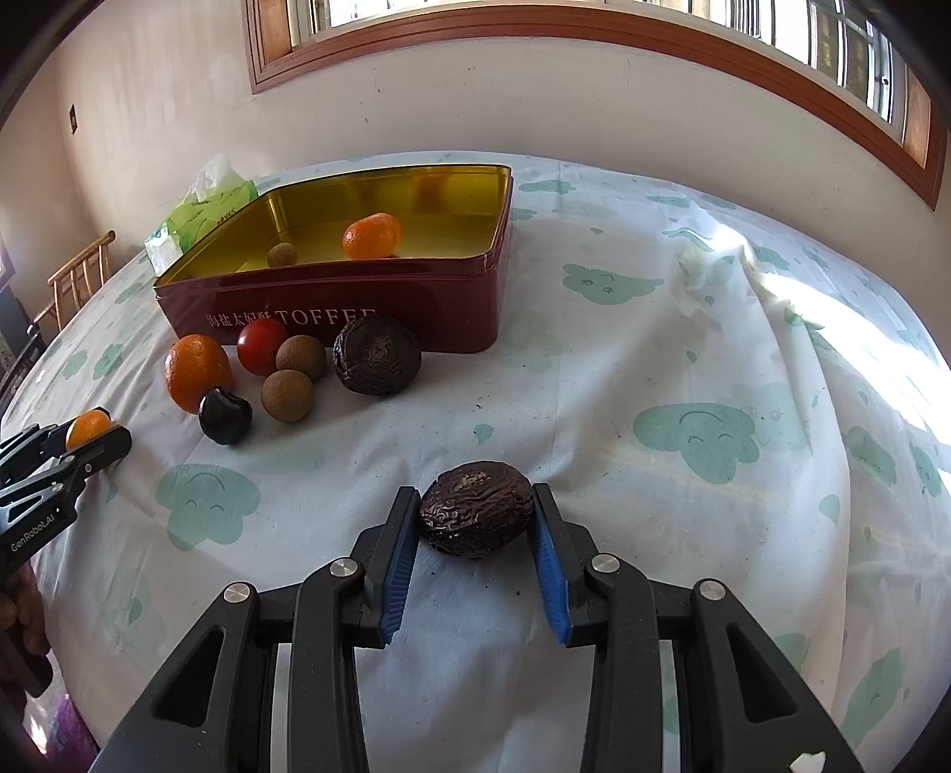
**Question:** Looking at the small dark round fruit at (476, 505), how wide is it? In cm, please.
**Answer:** The physical width of the small dark round fruit at (476, 505) comes out to 3.5 centimetres.

